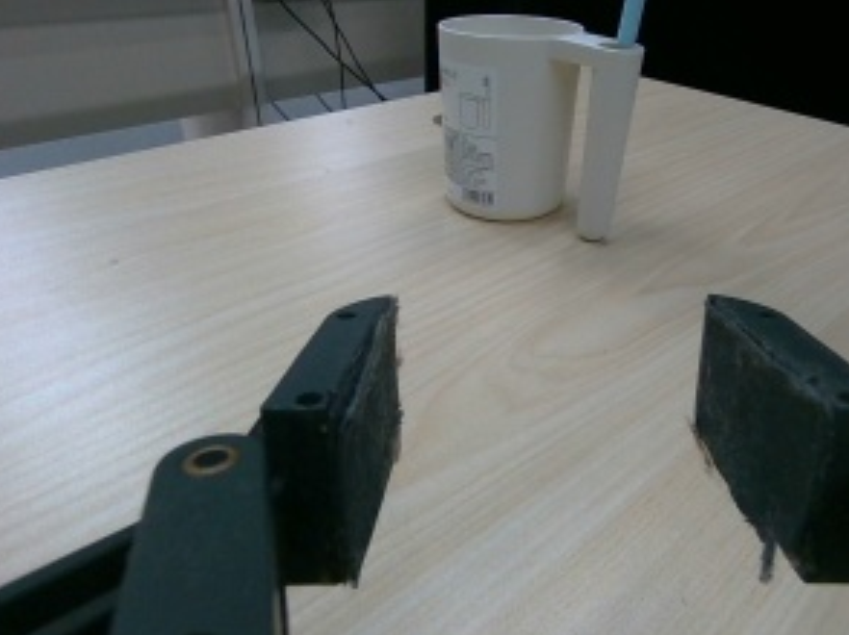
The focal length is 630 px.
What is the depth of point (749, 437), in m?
0.088
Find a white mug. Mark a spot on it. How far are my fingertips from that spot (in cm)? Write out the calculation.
Where the fingertips would meet: pixel (552, 339), depth ≈ 11.4 cm
White mug: pixel (503, 102), depth ≈ 30.6 cm
Forward = object depth − fingertip depth = 30.6 − 11.4 = 19.2 cm
Right of the fingertips ≈ -0.7 cm
Down from the fingertips ≈ -10.3 cm
Distance = √(forward² + right² + down²) = √(19.2² + (-0.7)² + (-10.3)²) = 21.8 cm
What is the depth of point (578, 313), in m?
0.275
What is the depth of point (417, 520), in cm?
18.1
